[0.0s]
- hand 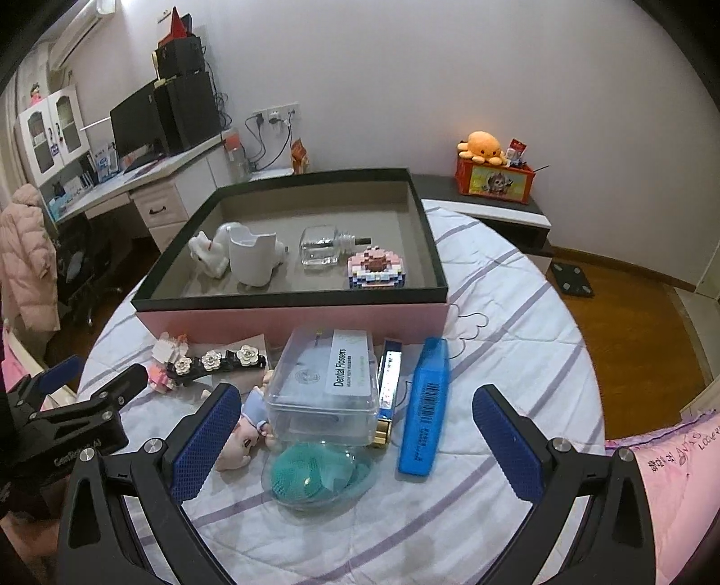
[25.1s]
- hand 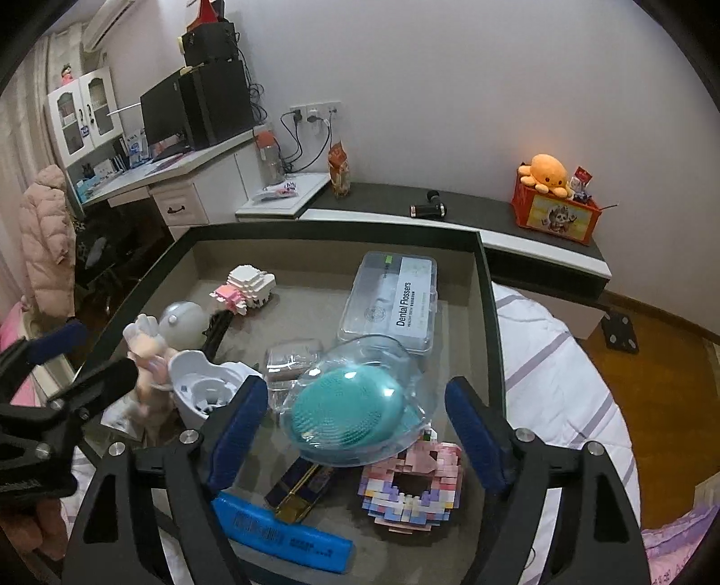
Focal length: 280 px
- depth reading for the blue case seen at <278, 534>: 0.101 m
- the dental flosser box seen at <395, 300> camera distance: 0.179 m
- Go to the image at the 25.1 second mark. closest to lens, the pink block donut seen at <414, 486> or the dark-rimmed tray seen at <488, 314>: The pink block donut
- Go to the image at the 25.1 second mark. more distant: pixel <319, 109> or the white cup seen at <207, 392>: Pixel <319, 109>
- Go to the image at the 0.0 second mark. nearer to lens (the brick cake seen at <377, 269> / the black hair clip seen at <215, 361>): The black hair clip
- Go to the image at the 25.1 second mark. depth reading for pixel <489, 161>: 0.897 m
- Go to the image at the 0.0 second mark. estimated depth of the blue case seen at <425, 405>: 0.170 m
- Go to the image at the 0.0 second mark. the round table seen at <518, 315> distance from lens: 0.224 m
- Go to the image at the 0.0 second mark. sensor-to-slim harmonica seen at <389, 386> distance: 0.179 m
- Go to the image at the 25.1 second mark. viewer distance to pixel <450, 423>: 0.151 m
